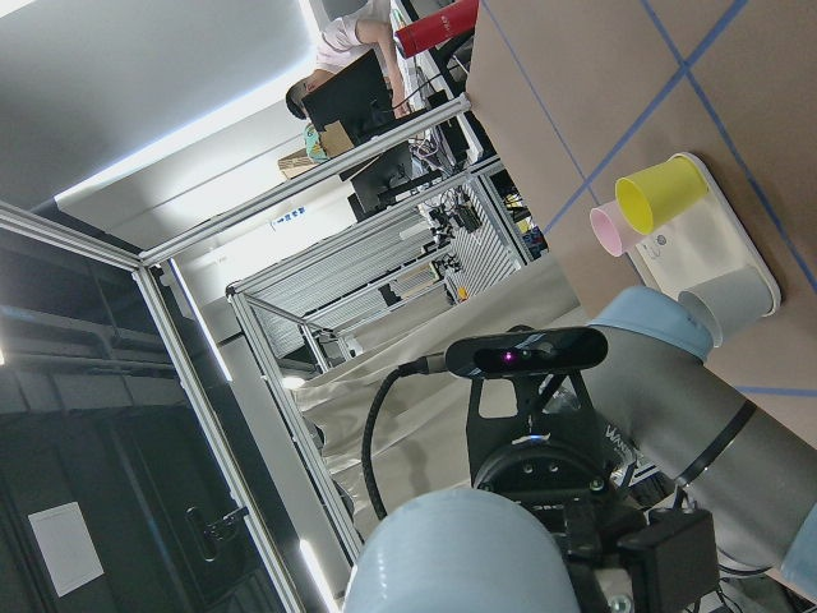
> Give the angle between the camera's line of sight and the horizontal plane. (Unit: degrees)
1°
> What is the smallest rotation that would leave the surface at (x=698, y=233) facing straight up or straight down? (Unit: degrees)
0°
